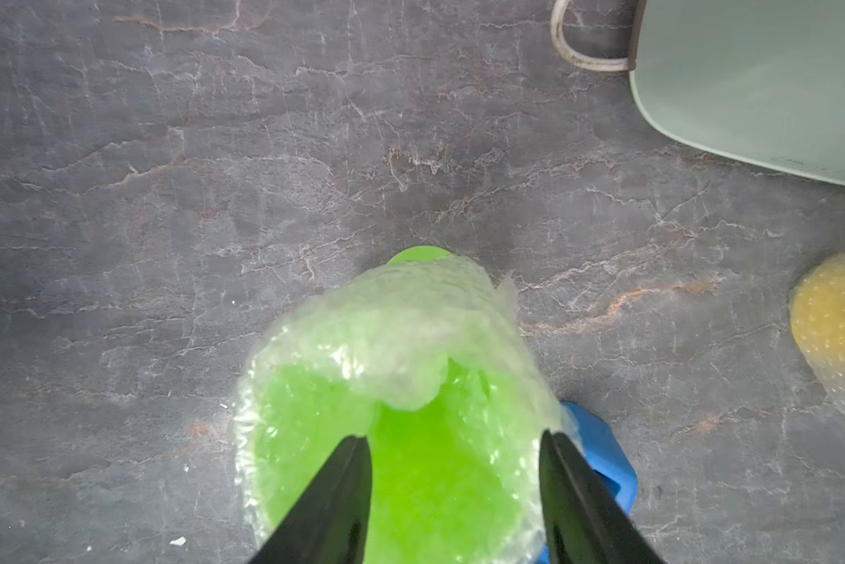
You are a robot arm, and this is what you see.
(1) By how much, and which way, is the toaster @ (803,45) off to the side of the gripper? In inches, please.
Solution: Right by 5.6 in.
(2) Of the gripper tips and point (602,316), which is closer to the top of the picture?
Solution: Point (602,316).
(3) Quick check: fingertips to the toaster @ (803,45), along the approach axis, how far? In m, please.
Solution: 0.109 m.
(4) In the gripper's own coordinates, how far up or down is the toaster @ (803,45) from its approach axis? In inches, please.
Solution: Up by 3.3 in.
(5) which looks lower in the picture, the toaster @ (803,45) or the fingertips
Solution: The fingertips.
